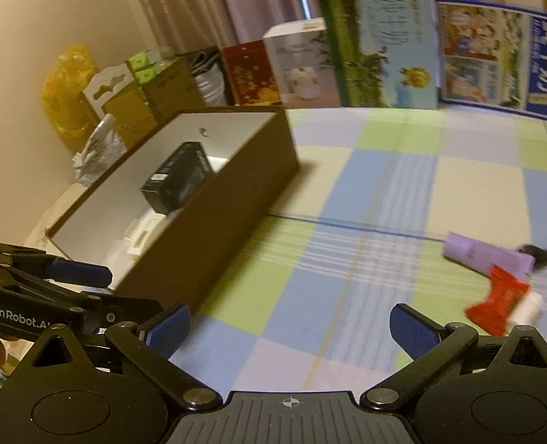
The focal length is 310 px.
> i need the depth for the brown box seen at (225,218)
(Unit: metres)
0.377m.
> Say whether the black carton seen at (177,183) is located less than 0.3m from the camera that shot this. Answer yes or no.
No.
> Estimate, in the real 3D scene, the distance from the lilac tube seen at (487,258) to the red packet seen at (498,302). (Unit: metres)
0.060m.
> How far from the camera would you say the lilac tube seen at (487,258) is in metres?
0.279m.
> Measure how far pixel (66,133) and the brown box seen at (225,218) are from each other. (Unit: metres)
1.479m.
